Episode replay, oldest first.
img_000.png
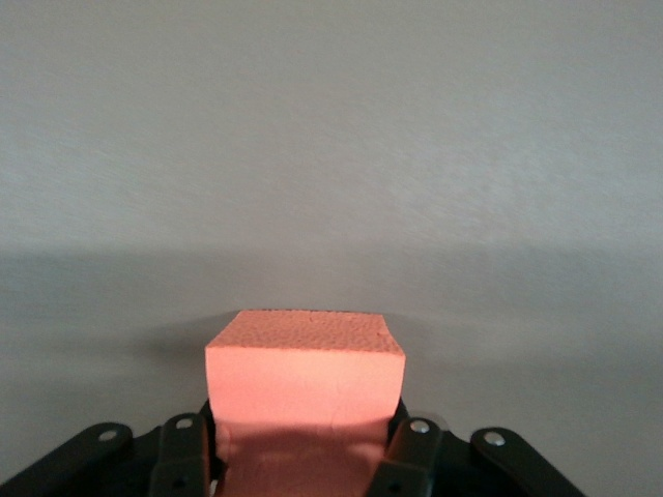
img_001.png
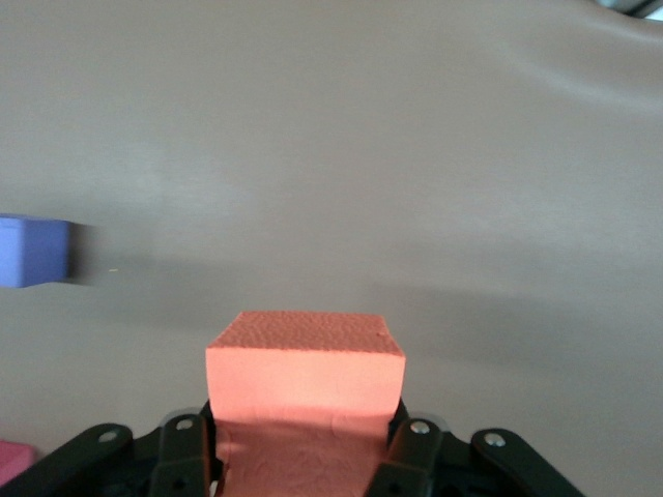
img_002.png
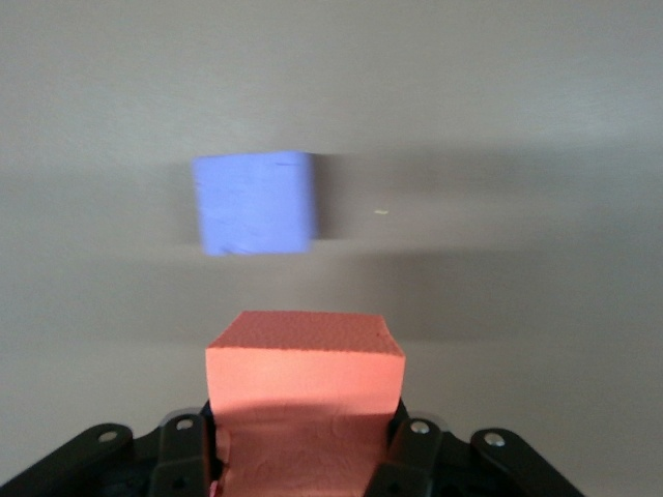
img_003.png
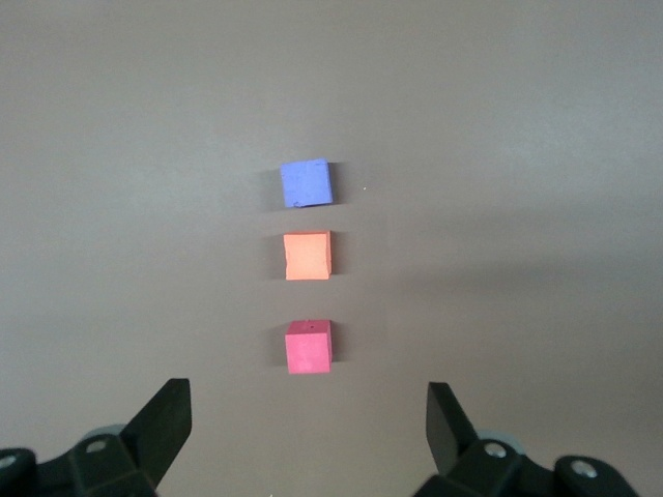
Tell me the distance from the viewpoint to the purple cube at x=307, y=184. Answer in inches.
21.0 inches
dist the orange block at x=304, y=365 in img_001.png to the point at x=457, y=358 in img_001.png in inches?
12.6 inches
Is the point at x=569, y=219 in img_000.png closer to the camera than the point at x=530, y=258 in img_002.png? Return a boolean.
True
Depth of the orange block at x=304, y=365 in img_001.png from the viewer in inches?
4.8 inches
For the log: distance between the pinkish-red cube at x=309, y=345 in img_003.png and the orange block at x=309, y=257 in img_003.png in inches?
5.0 inches
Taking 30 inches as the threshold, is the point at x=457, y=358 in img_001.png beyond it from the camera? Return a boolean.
False
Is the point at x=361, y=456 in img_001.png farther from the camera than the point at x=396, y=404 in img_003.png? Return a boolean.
False
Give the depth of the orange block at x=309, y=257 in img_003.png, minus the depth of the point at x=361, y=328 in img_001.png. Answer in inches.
15.7 inches
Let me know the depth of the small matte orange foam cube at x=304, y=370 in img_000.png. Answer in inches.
4.8 inches
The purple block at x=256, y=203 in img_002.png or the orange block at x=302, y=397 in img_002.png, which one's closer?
The orange block
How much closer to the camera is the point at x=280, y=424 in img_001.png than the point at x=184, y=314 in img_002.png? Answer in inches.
7.5 inches
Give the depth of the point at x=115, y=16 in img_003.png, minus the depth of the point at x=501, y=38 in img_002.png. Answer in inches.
12.3 inches
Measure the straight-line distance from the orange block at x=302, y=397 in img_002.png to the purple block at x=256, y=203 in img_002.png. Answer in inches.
5.3 inches
